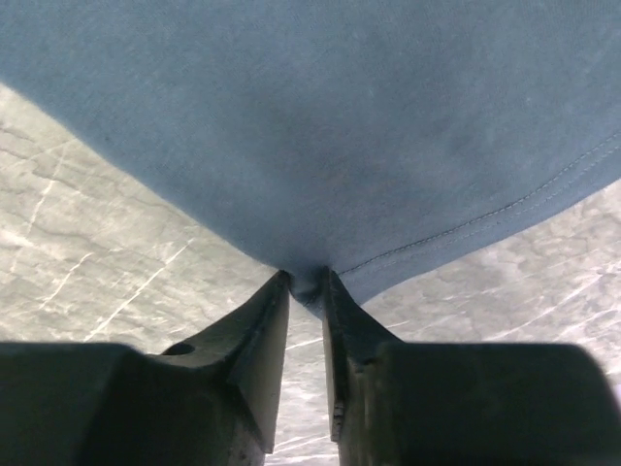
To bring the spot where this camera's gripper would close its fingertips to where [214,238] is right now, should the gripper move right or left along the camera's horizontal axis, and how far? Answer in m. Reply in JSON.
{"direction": "left", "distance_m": 0.030}

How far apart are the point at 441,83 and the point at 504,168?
4.1cm

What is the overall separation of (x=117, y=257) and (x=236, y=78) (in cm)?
7.8

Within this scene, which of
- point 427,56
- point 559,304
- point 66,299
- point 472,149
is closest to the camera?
point 427,56

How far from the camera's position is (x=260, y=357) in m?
0.093

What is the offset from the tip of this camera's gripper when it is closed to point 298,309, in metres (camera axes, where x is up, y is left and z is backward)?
(-0.015, 0.003, -0.016)

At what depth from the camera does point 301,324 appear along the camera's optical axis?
17.3cm

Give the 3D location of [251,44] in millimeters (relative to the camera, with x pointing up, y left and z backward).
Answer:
(43, 15, -88)

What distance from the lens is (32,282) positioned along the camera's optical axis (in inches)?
5.25

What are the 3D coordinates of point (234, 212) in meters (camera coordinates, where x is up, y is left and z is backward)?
(0.006, 0.027, -0.123)

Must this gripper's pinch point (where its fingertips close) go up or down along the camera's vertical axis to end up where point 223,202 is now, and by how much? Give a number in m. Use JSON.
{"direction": "up", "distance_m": 0.027}

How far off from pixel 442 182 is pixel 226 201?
0.071m

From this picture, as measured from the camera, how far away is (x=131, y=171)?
108 mm

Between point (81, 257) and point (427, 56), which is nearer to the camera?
point (427, 56)

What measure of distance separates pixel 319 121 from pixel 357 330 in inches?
2.21

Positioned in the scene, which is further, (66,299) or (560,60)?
(66,299)

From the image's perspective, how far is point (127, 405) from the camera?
38mm

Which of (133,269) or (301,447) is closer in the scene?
(133,269)

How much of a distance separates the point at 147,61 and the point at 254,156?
0.035 metres

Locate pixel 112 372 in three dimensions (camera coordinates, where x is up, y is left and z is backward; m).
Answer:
(-0.013, 0.019, -0.035)

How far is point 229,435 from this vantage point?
0.220 ft

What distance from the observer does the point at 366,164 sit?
0.117 meters

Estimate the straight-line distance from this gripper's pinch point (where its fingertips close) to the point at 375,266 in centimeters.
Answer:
2.8

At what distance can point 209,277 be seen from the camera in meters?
0.144

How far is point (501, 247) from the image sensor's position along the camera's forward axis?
0.509ft

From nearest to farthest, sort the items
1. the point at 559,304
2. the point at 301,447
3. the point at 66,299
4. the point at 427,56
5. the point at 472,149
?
the point at 427,56, the point at 472,149, the point at 66,299, the point at 559,304, the point at 301,447

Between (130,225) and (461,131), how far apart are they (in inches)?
4.22
